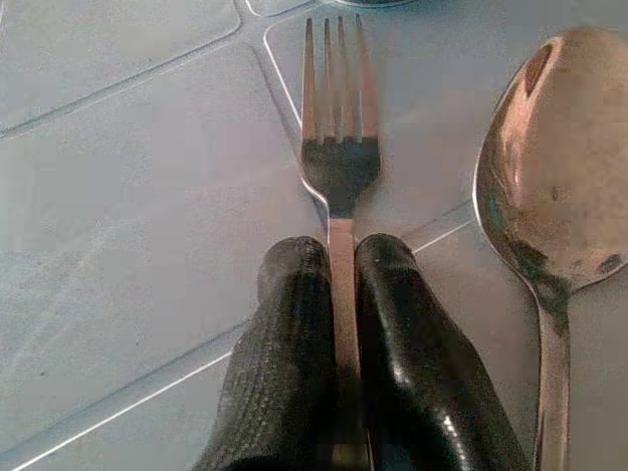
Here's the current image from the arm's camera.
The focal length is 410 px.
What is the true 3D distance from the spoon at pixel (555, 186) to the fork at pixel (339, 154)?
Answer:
approx 5.8 centimeters
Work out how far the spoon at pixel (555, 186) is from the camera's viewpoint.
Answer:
Close to 10.6 centimeters.
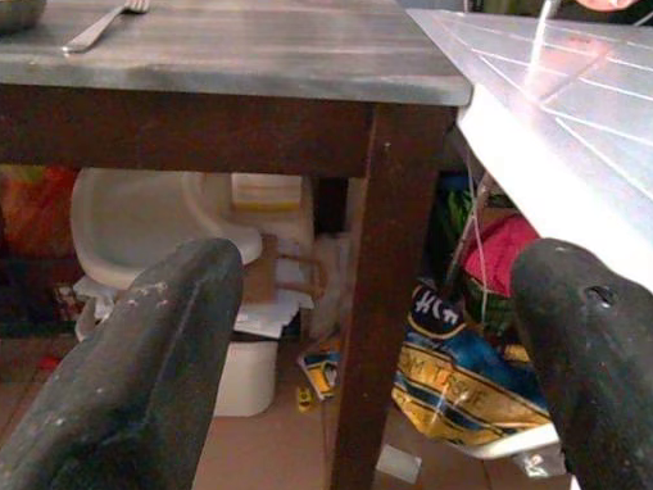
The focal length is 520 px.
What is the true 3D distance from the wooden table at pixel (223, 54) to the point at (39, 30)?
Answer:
approx 14.8 centimeters
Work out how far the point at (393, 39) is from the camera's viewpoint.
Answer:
Close to 46.1 centimeters.
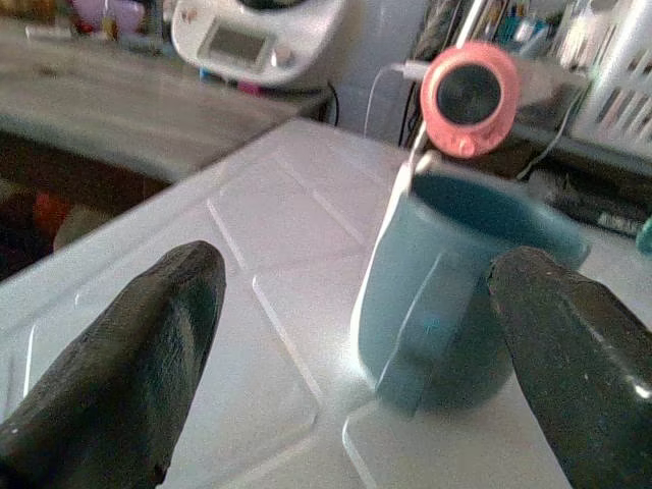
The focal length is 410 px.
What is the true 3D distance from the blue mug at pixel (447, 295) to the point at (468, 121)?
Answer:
approx 46.8 centimeters
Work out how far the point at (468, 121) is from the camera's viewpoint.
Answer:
Close to 55.3 centimeters.
